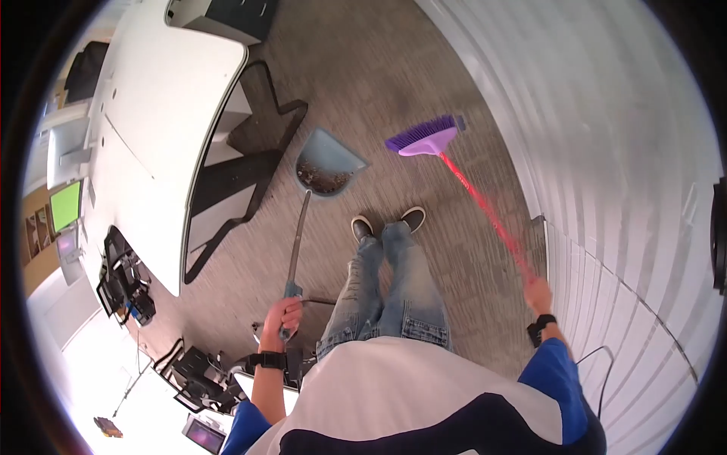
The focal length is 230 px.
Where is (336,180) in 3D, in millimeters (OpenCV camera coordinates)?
(-159, -233, 942)

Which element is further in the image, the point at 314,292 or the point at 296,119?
the point at 314,292

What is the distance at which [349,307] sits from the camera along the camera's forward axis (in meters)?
0.602

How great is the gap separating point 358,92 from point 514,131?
2.671 ft

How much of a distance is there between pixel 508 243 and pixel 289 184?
1304 mm

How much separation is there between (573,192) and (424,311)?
2.532 ft

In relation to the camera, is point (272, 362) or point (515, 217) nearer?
point (272, 362)

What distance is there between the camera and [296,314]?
43.9 centimetres

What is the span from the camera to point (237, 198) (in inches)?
42.53

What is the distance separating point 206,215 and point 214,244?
15.0 cm

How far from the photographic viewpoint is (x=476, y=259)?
126.3 centimetres

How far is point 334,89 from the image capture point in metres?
1.020

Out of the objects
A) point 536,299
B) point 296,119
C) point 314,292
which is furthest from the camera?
point 314,292

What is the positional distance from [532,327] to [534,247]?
0.961 metres

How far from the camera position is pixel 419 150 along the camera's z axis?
2.779 feet

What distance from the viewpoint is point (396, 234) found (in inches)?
40.98

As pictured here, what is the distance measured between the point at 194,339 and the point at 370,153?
312.8 cm

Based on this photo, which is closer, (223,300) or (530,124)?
(530,124)

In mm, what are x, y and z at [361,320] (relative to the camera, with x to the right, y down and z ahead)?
(-34, 207, 545)

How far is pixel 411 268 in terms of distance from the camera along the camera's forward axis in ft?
2.313

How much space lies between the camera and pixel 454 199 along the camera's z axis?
1156mm

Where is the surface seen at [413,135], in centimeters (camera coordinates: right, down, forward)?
(15.7, -41.5, 89.7)

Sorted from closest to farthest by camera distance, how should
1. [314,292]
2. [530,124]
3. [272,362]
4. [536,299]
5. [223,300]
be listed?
[272,362], [536,299], [530,124], [314,292], [223,300]
